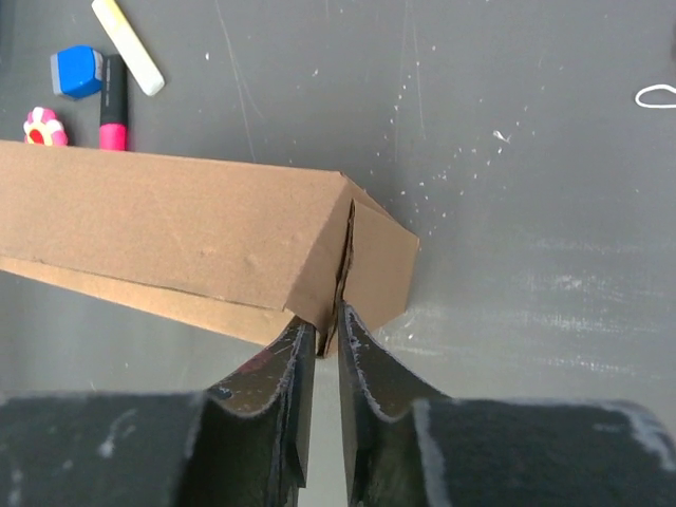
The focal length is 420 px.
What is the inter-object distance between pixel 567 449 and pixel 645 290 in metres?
0.307

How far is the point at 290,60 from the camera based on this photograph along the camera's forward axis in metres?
0.358

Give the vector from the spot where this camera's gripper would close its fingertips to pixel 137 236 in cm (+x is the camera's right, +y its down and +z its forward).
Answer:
(-7.3, -2.8, 0.8)

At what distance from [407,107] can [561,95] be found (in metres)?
0.110

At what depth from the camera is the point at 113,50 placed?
16.50 inches

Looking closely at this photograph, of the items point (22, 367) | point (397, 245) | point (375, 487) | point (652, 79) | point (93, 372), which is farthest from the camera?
point (22, 367)

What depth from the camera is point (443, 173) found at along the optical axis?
1.036 ft

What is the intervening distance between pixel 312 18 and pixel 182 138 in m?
0.161

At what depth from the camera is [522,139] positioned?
299 mm

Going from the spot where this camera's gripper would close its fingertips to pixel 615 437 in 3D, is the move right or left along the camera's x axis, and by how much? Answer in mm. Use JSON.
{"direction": "right", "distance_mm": 25}

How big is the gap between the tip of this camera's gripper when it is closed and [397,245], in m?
0.108

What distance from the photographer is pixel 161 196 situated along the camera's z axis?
0.539 feet

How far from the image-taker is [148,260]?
0.492 feet

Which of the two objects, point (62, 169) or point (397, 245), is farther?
point (397, 245)

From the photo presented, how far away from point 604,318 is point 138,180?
297 millimetres

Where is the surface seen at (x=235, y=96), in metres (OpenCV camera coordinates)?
(-0.094, -0.146, 0.374)

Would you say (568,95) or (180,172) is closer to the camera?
(180,172)

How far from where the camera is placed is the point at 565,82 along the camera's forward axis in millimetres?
291

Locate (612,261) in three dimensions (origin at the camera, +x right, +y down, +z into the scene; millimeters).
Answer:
(187, 3, 280)

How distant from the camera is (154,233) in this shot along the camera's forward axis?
15.6 cm

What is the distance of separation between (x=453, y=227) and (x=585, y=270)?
0.095m

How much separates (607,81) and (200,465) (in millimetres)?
346

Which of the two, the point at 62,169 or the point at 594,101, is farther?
the point at 594,101

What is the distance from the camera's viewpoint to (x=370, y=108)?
335 millimetres

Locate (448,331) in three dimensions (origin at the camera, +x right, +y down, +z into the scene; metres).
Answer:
(0.083, 0.056, 0.312)

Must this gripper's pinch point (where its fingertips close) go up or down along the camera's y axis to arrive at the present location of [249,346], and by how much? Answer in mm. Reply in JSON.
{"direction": "down", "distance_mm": 59}

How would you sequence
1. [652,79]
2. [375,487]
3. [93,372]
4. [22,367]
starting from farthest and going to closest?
[22,367] > [93,372] > [652,79] > [375,487]
